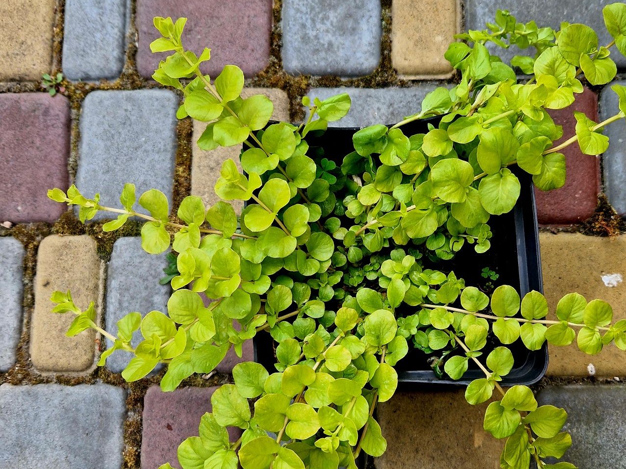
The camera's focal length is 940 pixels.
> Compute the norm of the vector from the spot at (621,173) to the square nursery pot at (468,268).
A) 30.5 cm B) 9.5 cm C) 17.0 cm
C
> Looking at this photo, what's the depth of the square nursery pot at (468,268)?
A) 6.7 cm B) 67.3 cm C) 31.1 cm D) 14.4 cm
B
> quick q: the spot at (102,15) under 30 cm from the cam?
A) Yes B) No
B
